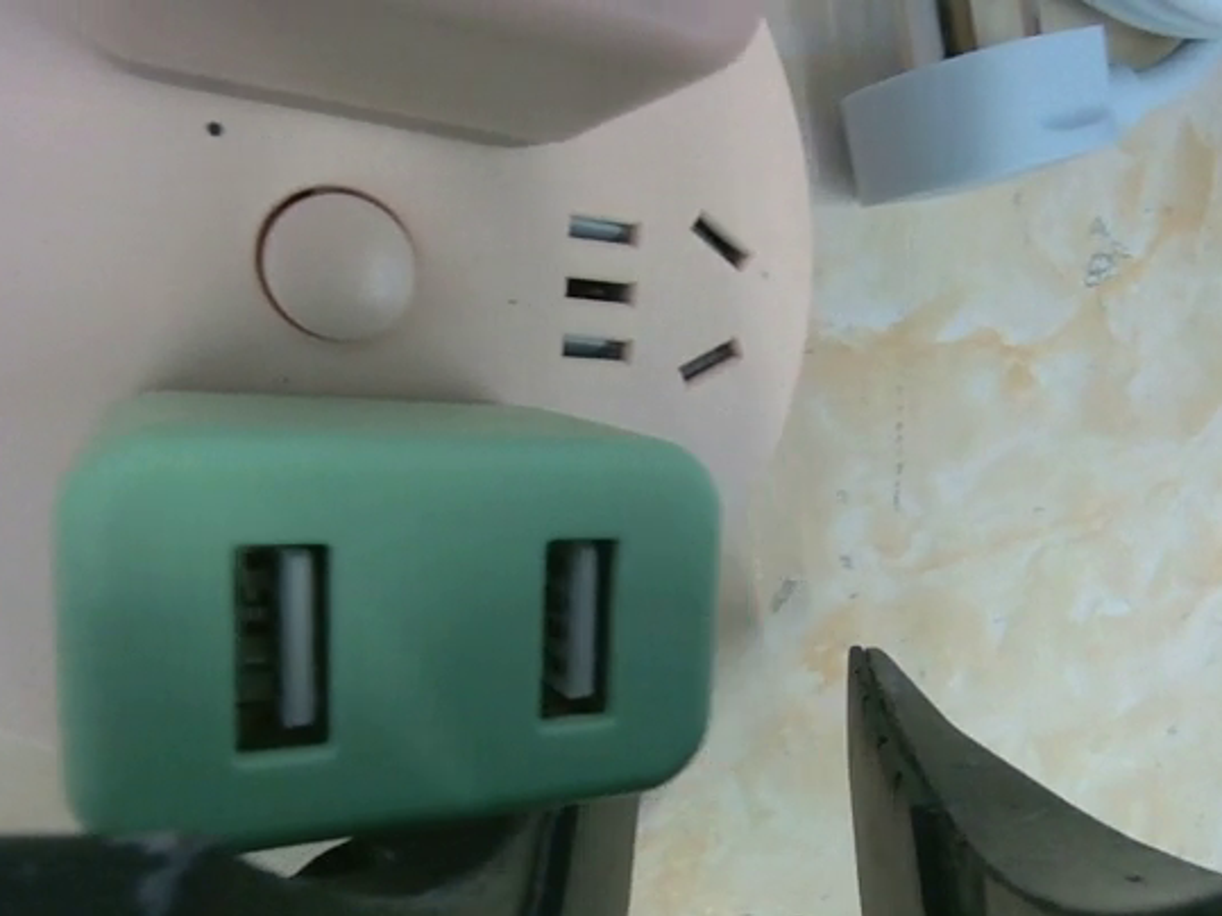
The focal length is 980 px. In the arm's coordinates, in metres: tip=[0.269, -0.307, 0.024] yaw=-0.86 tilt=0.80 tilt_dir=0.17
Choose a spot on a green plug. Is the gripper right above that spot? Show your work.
Green plug: pixel (384, 583)
Going straight down, the gripper lands at: (707, 648)
Offset right in the image ~ -0.059 m
Offset up in the image ~ 0.035 m
Image right, in the arm's axes = (cos(yaw), sin(yaw)) = (cos(-0.86), sin(-0.86)) = (0.652, -0.758)
Image up, in the arm's axes = (-sin(yaw), cos(yaw)) = (0.758, 0.652)
Move = offset right * image right + offset up * image up = -0.059 * (0.652, -0.758) + 0.035 * (0.758, 0.652) = (-0.012, 0.068) m
Target = tip + move = (0.269, -0.307) + (-0.012, 0.068) = (0.257, -0.239) m
Distance to move = sqrt((-0.012)**2 + 0.068**2) = 0.069 m
Lined up (within 0.02 m)? 0.069 >= 0.02, so no
